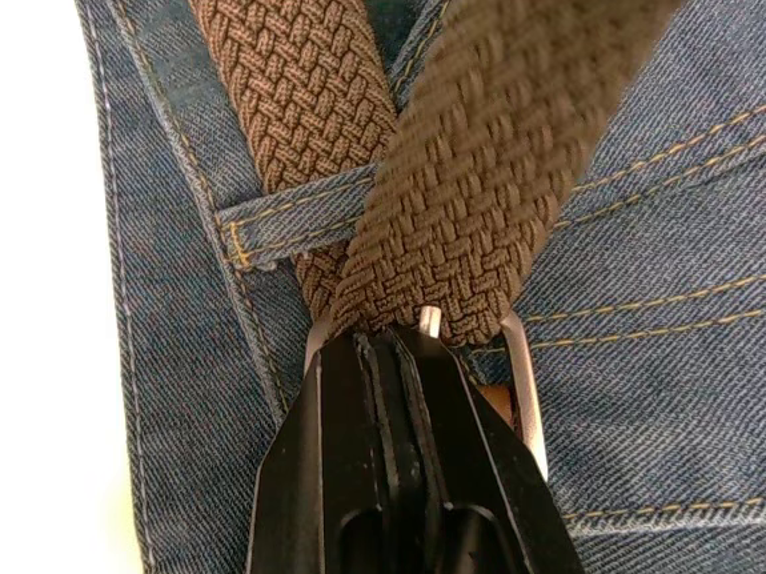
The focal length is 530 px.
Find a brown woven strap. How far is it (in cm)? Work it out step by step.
Position in the image: (296, 57)
Opposite edges: (231, 95), (376, 50)
Size in pixels = sqrt((376 - 231)^2 + (95 - 50)^2) = 152 px
Real size ≈ 3.2 cm
Distance from the camera = focal length * real size / size in pixels = 530 * 3.2 / 152 = 11.2 cm
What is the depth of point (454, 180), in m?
0.077
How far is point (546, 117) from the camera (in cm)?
7.0
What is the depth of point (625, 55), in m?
0.068
